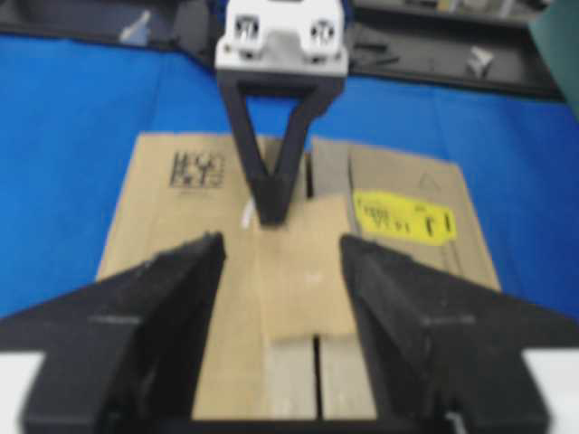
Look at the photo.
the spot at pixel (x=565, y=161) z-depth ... 61.2 cm
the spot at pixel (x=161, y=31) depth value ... 70.7 cm
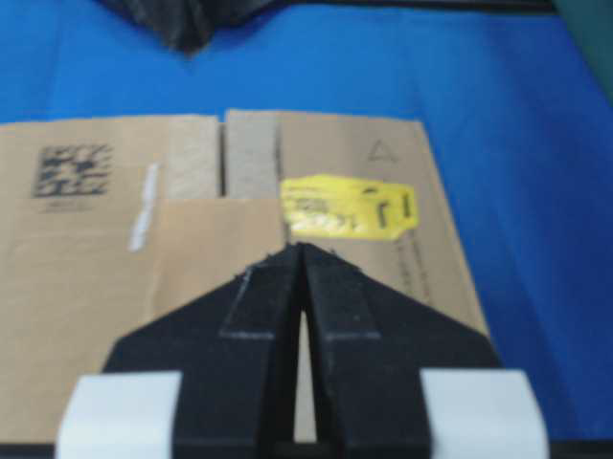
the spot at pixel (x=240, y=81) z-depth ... 51.0 cm
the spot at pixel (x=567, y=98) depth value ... 53.7 cm
